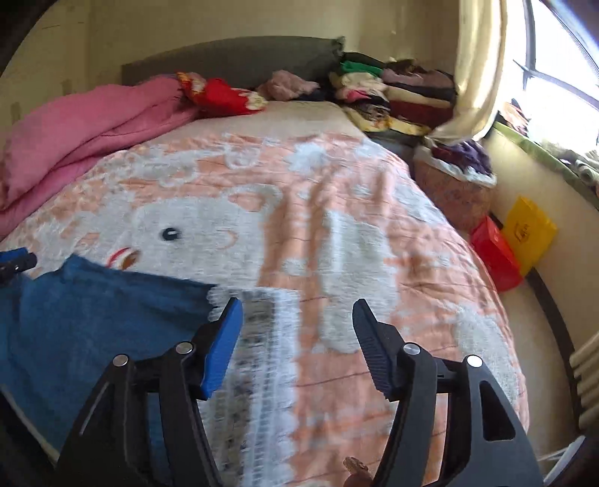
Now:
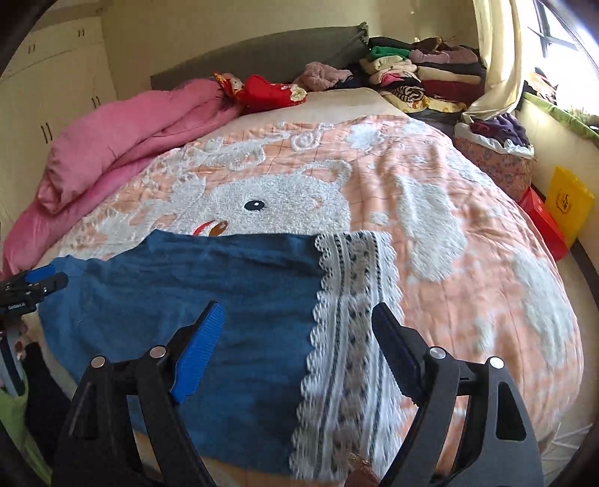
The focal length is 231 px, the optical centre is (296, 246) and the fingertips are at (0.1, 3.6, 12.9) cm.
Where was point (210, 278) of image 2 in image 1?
[110, 317]
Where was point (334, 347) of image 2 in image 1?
[217, 420]
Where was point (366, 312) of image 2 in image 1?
[249, 391]
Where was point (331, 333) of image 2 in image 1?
[213, 405]
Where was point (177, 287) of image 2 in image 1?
[83, 323]
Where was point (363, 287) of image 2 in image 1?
[251, 358]
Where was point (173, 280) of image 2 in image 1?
[81, 314]
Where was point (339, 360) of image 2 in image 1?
[222, 434]
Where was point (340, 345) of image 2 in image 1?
[222, 420]
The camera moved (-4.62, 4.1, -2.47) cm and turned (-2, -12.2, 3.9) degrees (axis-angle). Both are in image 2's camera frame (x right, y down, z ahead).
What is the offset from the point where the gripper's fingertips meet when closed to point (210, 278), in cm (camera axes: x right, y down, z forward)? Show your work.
Match in image 1: (110, 317)
Lens distortion: too large to triangulate
Depth ≈ 21.3 cm
Right of the camera ≈ -8.5 cm
Down from the camera ≈ 3.1 cm
From the fingertips = (right, down, depth) - fingertips = (-8.5, 3.1, 21.3) - (0.1, 3.6, 12.9) = (-8.6, -0.5, 8.4) cm
Between the fingers? no
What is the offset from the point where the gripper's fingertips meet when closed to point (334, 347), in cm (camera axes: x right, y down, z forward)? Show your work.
Match in image 1: (217, 420)
Lens distortion: too large to triangulate
Depth ≈ 14.7 cm
Right of the camera ≈ 2.6 cm
Down from the camera ≈ 7.0 cm
From the fingertips = (right, down, depth) - fingertips = (2.6, 7.0, 14.7) - (0.1, 3.6, 12.9) = (2.5, 3.4, 1.8) cm
Between the fingers? no
